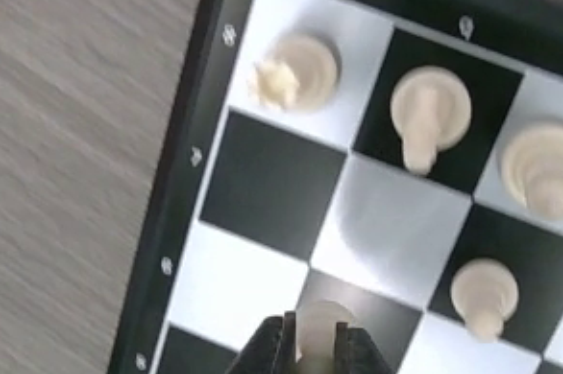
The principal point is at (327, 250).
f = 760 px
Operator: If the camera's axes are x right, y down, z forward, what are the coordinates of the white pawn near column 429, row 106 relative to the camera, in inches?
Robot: 0.8, -1.1, 5.8
